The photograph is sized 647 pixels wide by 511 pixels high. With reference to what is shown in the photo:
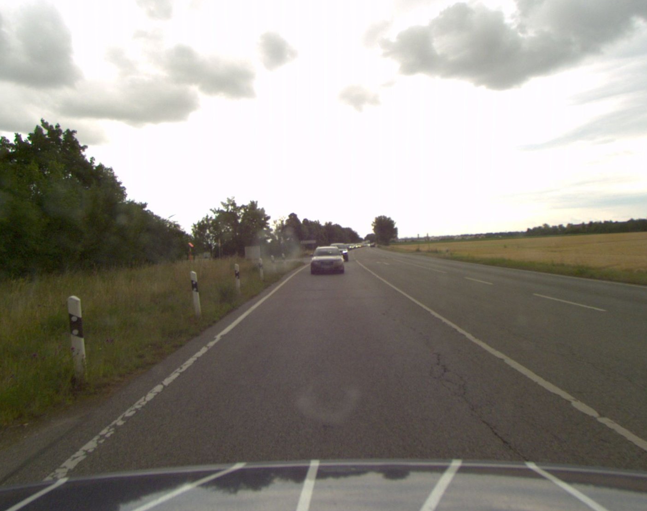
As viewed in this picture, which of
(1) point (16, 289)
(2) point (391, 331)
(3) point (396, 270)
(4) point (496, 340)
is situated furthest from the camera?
(3) point (396, 270)

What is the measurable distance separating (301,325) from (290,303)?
342cm

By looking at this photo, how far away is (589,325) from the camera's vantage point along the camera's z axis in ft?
26.1

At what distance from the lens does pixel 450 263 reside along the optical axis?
30452 millimetres

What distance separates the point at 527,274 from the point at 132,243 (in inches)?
901

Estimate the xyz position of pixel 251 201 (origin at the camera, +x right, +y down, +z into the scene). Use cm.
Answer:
(-1262, -952, 7309)

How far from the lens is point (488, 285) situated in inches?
597

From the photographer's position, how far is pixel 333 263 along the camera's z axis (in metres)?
21.8

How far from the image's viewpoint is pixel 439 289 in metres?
14.4

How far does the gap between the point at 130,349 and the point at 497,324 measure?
22.5ft

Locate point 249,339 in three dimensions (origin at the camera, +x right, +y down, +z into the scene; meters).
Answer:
(-1.33, 1.52, 7.57)

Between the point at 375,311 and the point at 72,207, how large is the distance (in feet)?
61.6

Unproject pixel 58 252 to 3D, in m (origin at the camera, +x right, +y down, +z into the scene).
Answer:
(-12.97, -0.13, 20.32)

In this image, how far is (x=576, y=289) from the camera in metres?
13.7

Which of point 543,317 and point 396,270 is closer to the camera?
point 543,317

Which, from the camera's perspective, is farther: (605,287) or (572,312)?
(605,287)

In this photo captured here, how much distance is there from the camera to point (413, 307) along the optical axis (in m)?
10.6

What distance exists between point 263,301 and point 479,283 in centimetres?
848

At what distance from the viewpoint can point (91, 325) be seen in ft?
30.3

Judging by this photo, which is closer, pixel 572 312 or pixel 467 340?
pixel 467 340

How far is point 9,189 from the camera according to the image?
18.2 meters

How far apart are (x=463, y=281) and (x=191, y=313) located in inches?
445

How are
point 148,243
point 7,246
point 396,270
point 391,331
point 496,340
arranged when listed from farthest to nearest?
point 148,243
point 396,270
point 7,246
point 391,331
point 496,340
